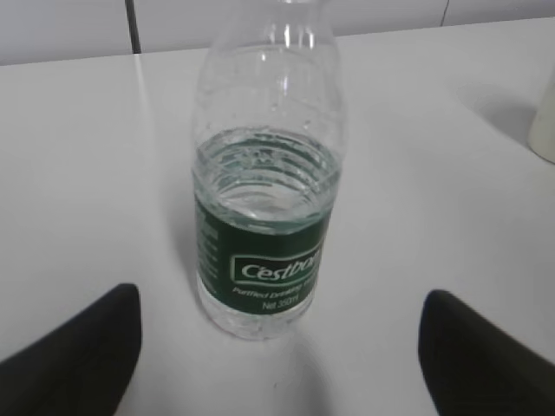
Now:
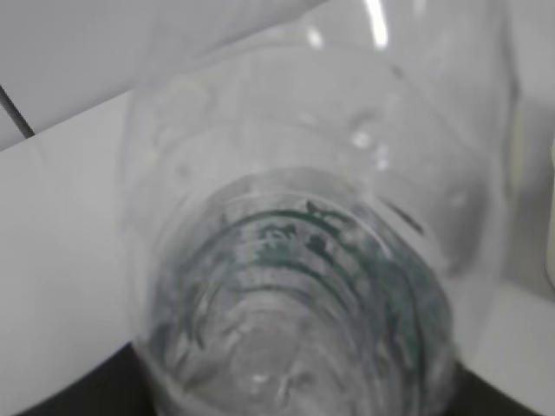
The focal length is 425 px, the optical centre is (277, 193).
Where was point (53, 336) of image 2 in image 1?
[111, 180]
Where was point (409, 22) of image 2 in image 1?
[477, 62]
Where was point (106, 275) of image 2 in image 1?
[165, 155]
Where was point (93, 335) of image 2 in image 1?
[143, 189]
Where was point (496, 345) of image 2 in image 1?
[471, 292]
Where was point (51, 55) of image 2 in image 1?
out of view
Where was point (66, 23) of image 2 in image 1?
out of view
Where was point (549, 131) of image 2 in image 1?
out of view
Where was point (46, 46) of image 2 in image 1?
out of view
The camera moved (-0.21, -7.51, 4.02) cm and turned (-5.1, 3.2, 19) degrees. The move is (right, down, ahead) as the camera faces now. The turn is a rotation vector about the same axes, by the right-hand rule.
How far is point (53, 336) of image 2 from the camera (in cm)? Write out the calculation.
Same point in image 1: (111, 180)
Lens distortion: small
With the camera's turn undone = (111, 180) rotated by (5.1, -3.2, -19) degrees = (82, 202)
Parallax in y = 202 − 336 = -134 px
Pixels from centre = 202 − 193 = 9 px
Depth = (focal length × move down − pixels from centre × move ahead) ÷ parallax = (425 × (-7.51) − 9 × 4.02) ÷ (-134) = (-3191.75 − 36.18) ÷ (-134) = -3227.93 ÷ (-134) = 24.1 cm
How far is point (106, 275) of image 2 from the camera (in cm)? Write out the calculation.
Same point in image 1: (165, 155)
Lens distortion: small
With the camera's turn undone = (165, 155) rotated by (5.1, -3.2, -19) degrees = (126, 160)
Parallax in y = 160 − 275 = -115 px
Pixels from centre = 160 − 193 = -33 px
Depth = (focal length × move down − pixels from centre × move ahead) ÷ parallax = (425 × (-7.51) − (-33) × 4.02) ÷ (-115) = (-3191.75 − (-132.66)) ÷ (-115) = -3059.09 ÷ (-115) = 26.6 cm
